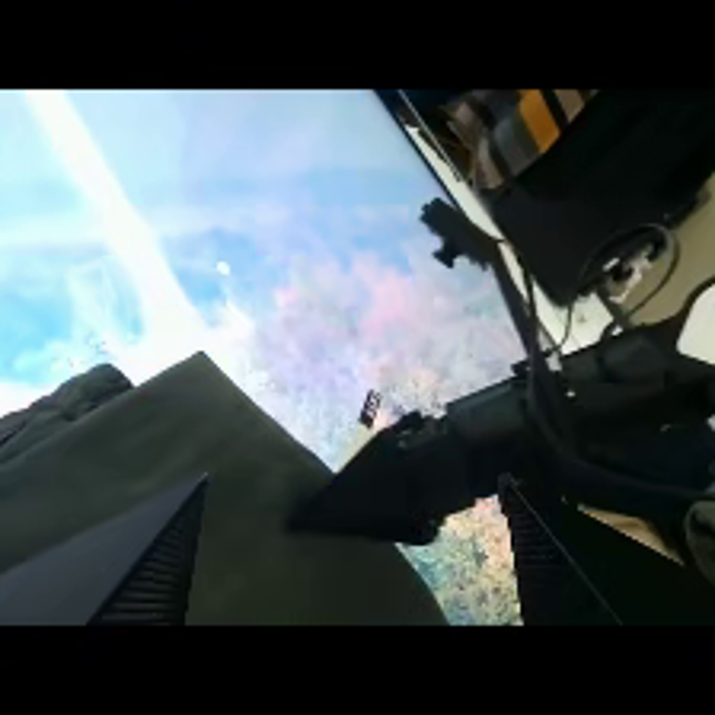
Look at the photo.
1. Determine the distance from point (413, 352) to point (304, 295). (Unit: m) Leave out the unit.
0.11
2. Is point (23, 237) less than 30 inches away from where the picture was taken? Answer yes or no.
Yes.
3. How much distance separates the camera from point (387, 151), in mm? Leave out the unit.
832
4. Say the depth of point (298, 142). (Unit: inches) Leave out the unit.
29
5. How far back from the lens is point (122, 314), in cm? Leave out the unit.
50
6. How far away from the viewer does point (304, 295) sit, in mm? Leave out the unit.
617
